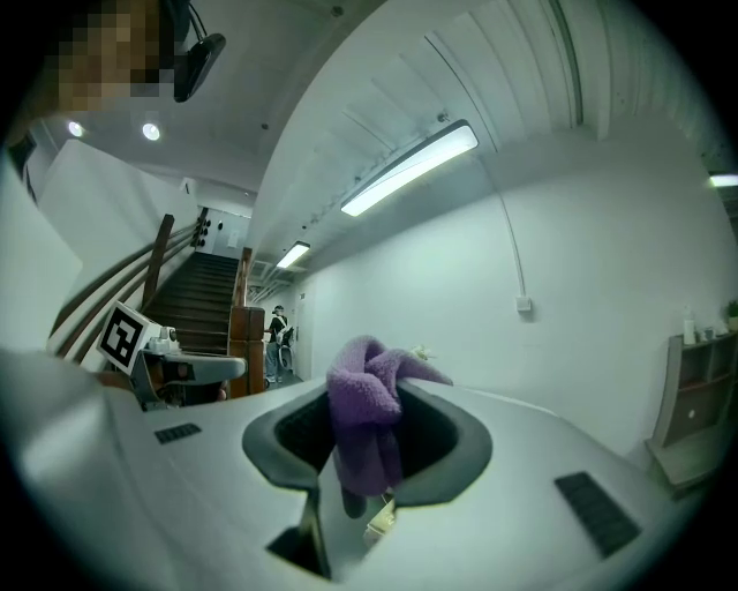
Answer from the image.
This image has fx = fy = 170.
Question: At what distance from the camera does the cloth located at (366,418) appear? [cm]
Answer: Roughly 6.6 centimetres.

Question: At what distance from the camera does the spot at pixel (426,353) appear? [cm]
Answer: Roughly 119.9 centimetres.

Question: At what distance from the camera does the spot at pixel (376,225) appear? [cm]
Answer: Roughly 203.1 centimetres.

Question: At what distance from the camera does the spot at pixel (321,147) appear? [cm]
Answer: Roughly 111.7 centimetres.

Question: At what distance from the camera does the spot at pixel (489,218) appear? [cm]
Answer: Roughly 107.4 centimetres.

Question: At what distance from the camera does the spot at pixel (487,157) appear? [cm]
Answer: Roughly 106.4 centimetres.

